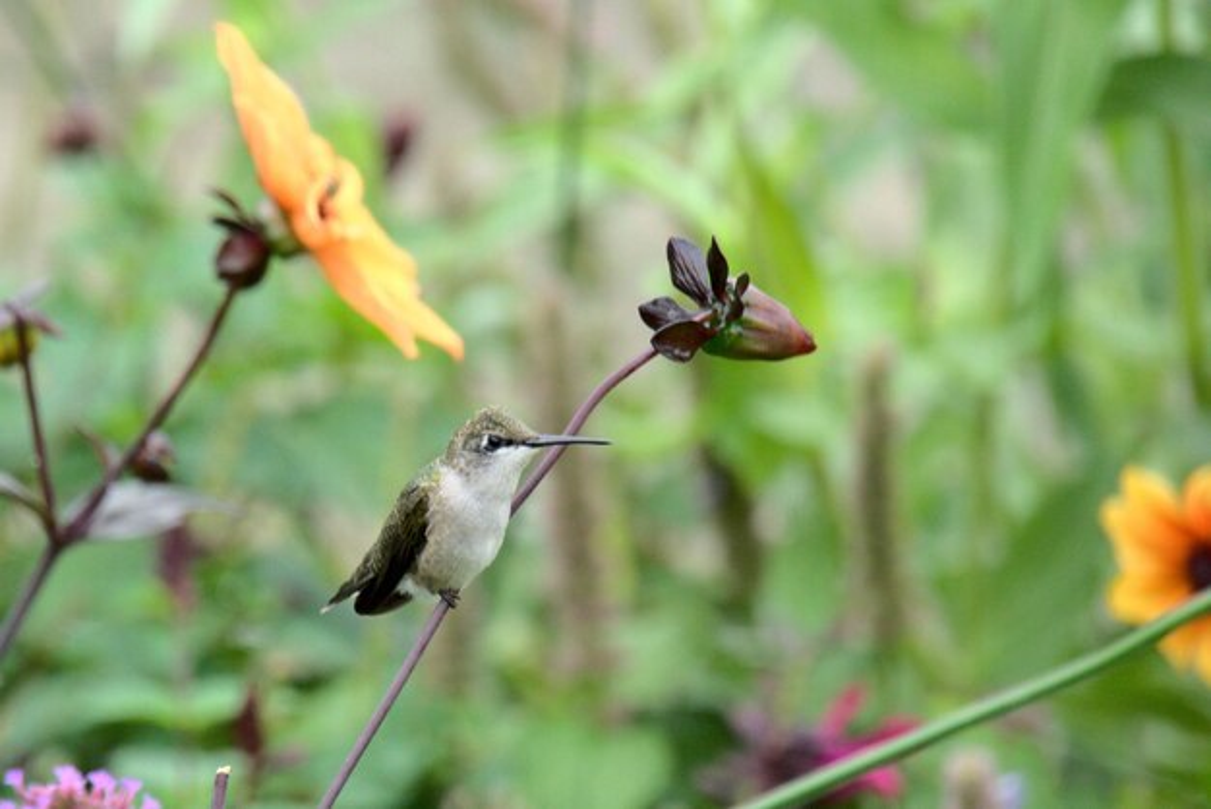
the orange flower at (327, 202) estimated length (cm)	8.9
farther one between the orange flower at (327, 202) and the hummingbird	orange flower
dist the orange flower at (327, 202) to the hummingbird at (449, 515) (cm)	13.9
